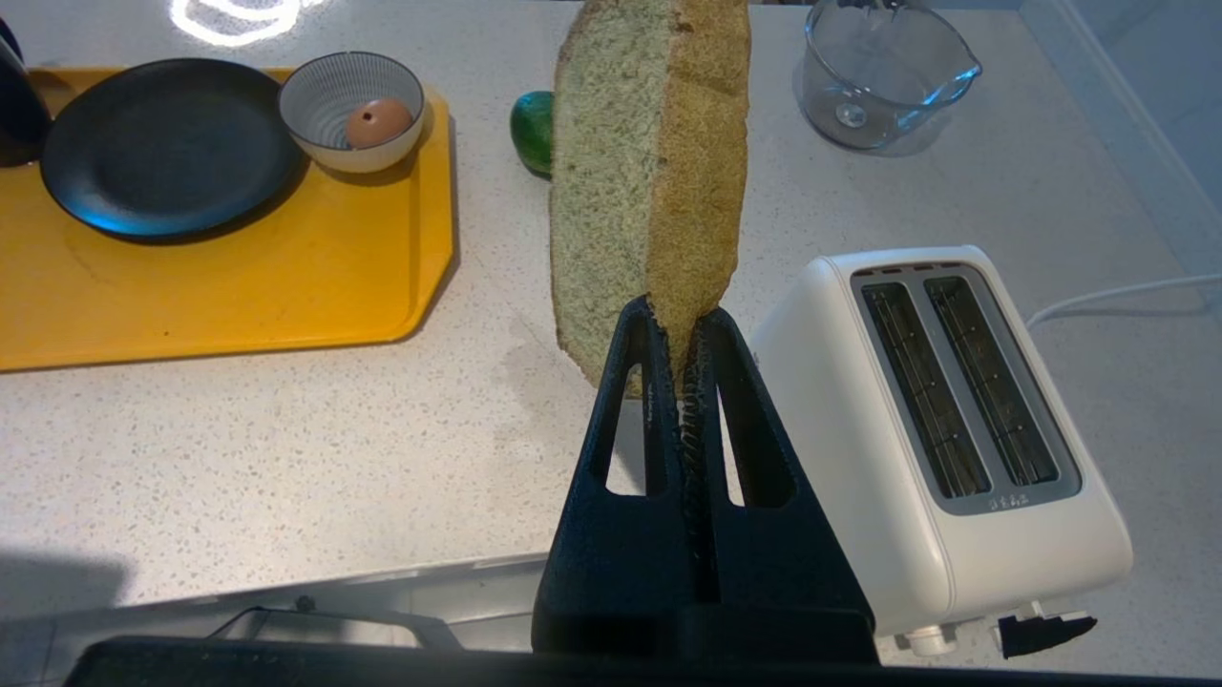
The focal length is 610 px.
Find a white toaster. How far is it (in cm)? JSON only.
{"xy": [952, 470], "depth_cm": 32.8}
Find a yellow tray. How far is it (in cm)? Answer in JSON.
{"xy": [325, 275], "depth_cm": 51.8}
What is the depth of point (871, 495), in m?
0.344
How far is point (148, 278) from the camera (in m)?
0.496
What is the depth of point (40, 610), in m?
0.390
